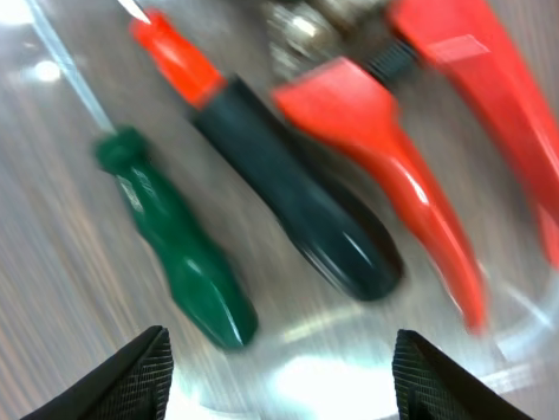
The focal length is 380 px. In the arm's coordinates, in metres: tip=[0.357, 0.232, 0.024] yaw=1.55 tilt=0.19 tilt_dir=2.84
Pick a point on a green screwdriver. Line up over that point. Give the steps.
Green screwdriver: at (209, 297)
Spot straight below the gripper: (276, 283)
Offset right in the picture ≈ -0.020 m
Offset up in the picture ≈ 0.004 m
Picture right, in the arm's axes = (cos(yaw), sin(yaw)) = (cos(1.55), sin(1.55)) = (0.021, 1.000)
Picture up, in the arm's axes = (-sin(yaw), cos(yaw)) = (-1.000, 0.021)
Move = offset right × picture right + offset up × picture up = -0.020 × (0.021, 1.000) + 0.004 × (-1.000, 0.021) = (-0.004, -0.020) m
Target = tip + move = (0.357, 0.232) + (-0.004, -0.020) = (0.353, 0.212) m
Distance to move = √((-0.004)² + (-0.020)²) = 0.02040 m
Lined up before the move (within 0.02 m)? 0.02040 ≥ 0.02, so no
